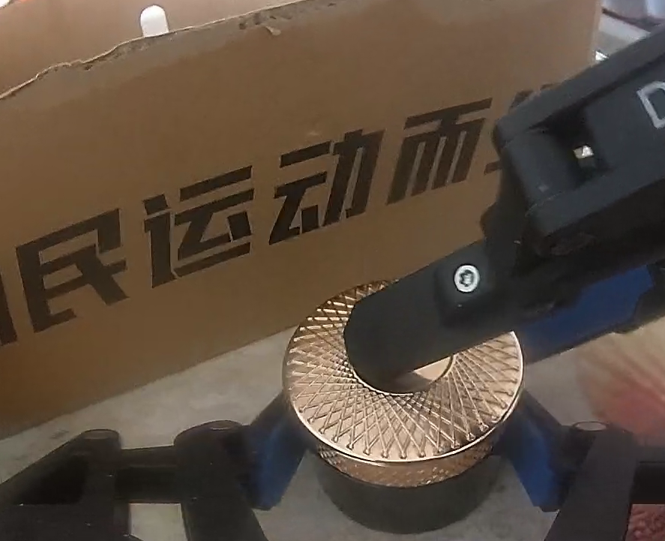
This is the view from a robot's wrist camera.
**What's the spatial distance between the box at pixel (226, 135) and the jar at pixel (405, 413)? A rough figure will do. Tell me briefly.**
I'd say 83 mm.

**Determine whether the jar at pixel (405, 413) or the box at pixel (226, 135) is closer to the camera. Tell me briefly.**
It looks like the jar is nearer.

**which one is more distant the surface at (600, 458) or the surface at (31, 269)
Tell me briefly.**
The surface at (31, 269).

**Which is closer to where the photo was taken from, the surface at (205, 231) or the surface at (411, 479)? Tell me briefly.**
Going with the surface at (411, 479).

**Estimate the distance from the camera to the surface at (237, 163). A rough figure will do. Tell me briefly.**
It's about 149 mm away.

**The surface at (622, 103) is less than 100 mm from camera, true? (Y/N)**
Y.

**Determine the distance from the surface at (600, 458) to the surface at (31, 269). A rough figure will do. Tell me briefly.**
Roughly 144 mm.

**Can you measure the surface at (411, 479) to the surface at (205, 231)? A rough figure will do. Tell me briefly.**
Best guess: 89 mm.

